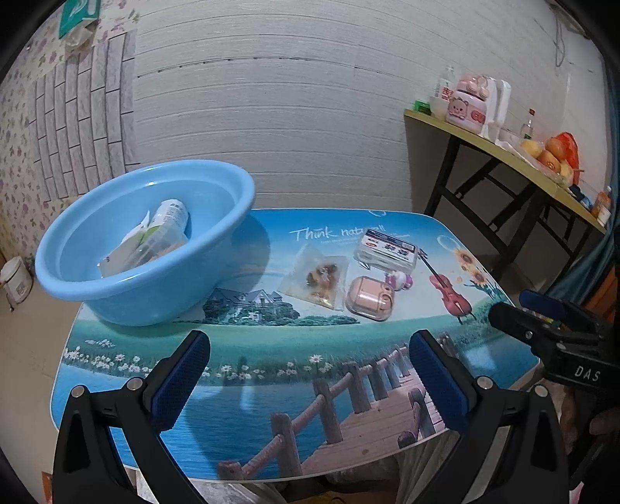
Between the white labelled box at (388, 249) and the little pink toy at (399, 279), what's the distance? No need to be exact.
Answer:
48 mm
What's the depth to the white labelled box? No need to be exact.
Answer:
285 mm
what's the real distance the table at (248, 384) to the basin at (217, 193)
No need to be exact.
Answer:
223 mm
What distance separates the little pink toy from the camera? No need to be exact.
Answer:
253 mm
